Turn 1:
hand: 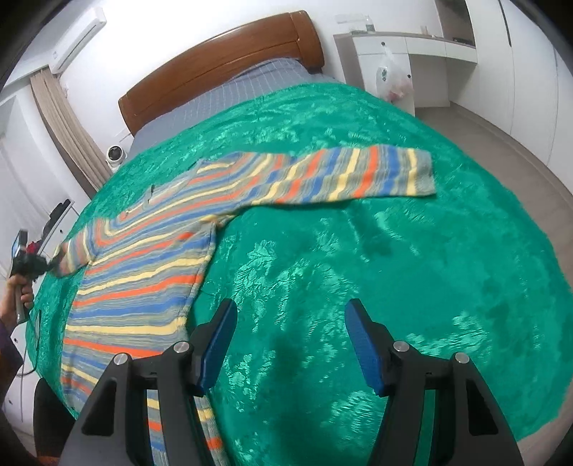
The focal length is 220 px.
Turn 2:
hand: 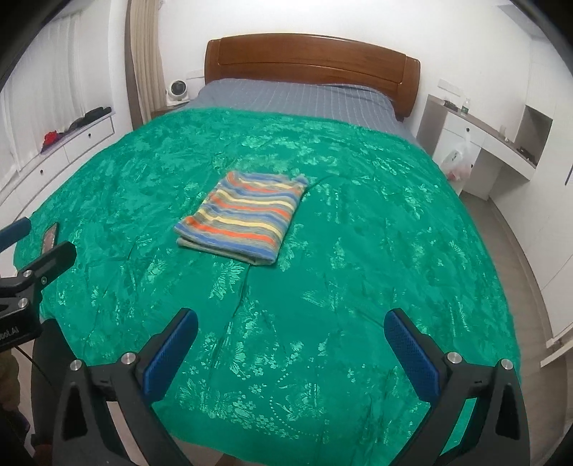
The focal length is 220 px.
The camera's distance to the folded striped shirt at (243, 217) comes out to thirty-nine centimetres.
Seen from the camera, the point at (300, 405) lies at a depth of twenty-one centimetres.
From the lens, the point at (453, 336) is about twenty-seven centimetres away.
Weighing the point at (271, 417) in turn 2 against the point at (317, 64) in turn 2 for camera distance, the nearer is the point at (271, 417) in turn 2.
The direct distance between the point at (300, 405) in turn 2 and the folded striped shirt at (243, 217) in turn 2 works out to thirty-one centimetres.
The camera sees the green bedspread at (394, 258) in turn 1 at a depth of seventeen centimetres.
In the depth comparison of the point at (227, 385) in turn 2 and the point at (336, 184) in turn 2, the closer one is the point at (227, 385) in turn 2.
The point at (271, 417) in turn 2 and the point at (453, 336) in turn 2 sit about thirty centimetres from each other.
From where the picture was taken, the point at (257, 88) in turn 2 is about one hundred twenty-nine centimetres away.
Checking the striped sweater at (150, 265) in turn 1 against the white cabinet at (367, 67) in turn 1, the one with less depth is the striped sweater.
